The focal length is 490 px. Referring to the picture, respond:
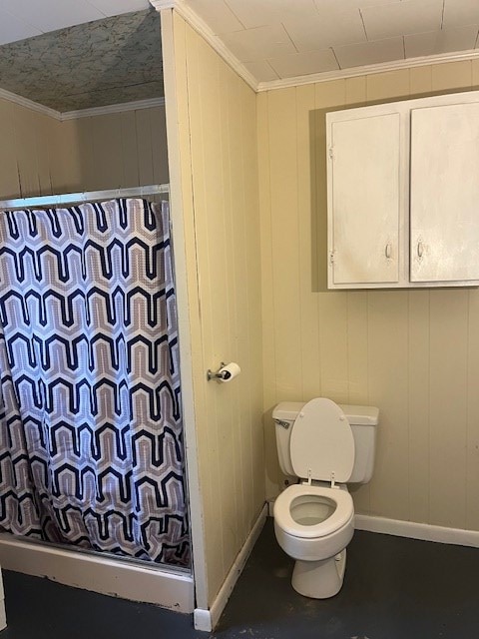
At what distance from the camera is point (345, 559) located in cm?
231

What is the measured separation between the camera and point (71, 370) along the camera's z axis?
204cm

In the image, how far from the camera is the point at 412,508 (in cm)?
249

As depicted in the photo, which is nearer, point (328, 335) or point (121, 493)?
point (121, 493)

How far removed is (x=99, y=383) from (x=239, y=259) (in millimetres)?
827

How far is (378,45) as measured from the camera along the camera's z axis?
6.70 ft

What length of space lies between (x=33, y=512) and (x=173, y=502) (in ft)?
2.46

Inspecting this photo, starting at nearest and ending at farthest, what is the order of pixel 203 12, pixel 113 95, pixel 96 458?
pixel 203 12, pixel 96 458, pixel 113 95

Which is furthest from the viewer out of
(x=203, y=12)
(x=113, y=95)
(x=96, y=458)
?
(x=113, y=95)

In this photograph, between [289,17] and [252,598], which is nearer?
[289,17]

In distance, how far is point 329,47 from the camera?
2041mm

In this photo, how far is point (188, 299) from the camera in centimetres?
179

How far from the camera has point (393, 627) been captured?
1919 mm

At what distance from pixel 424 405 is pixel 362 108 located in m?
1.41

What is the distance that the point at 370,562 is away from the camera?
91.2 inches

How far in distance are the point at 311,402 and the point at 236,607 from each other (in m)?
0.94

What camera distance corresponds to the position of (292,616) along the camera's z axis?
2.00 meters

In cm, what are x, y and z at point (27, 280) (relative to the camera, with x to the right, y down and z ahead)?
(-88, -16, 203)

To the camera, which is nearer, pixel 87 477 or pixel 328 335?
pixel 87 477

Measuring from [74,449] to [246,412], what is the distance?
2.65 ft

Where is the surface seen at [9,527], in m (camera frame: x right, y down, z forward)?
(-1.09, 0.98, 2.32)

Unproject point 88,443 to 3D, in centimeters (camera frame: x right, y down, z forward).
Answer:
(-64, 53, 207)

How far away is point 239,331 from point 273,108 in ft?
3.73
